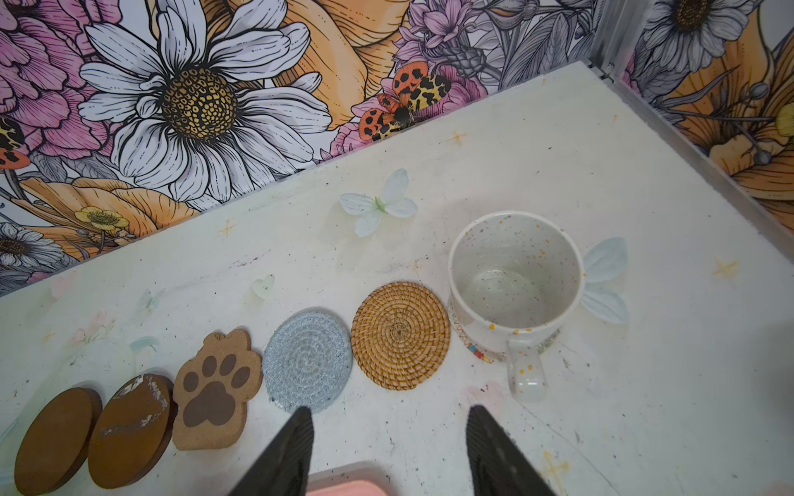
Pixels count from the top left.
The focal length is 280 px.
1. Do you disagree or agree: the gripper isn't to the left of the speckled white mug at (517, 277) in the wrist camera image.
disagree
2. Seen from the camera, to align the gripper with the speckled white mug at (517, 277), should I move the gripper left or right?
right
